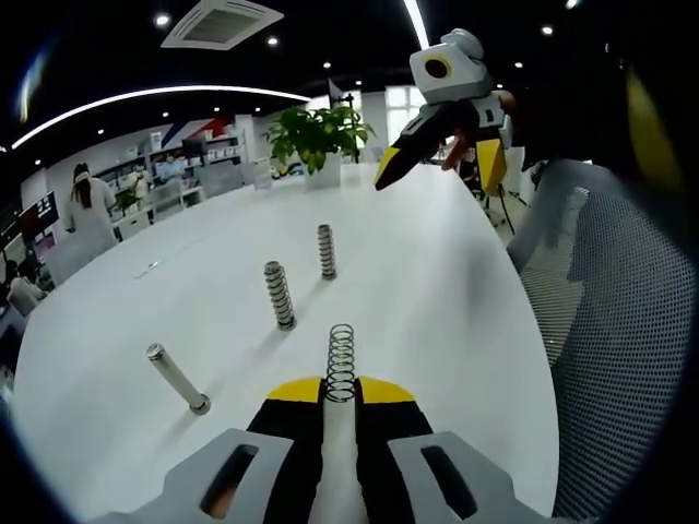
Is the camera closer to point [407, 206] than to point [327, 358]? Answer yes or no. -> No
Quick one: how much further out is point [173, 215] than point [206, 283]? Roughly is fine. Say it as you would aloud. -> Five hundred forty-three millimetres
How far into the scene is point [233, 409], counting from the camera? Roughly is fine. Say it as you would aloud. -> One hundred eighteen millimetres
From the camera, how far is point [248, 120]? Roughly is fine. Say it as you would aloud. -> Five thousand one hundred forty-one millimetres
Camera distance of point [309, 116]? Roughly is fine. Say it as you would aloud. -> Six hundred eighty millimetres
